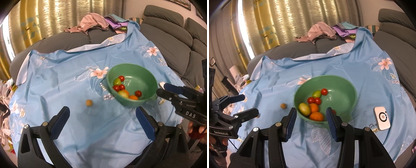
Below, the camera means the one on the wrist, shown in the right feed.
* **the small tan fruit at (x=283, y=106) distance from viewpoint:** 12.5 in
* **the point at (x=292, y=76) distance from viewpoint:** 20.4 in
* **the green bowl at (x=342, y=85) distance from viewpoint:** 11.4 in
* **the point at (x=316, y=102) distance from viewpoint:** 11.6 in
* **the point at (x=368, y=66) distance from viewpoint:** 17.6 in
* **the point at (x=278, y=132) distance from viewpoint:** 2.5 in
